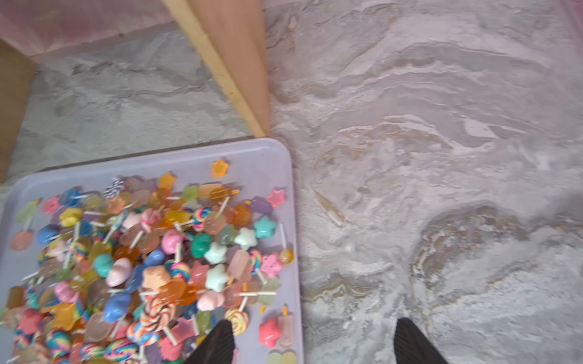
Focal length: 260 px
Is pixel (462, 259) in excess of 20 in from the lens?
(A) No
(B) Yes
A
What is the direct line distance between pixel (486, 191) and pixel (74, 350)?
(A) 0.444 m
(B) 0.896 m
A
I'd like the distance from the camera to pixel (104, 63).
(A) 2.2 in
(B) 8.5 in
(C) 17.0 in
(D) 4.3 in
C
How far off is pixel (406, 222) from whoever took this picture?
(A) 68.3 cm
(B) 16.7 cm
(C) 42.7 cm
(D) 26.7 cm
D
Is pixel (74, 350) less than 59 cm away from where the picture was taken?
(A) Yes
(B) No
A
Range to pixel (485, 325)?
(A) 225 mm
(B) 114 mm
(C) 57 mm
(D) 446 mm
A
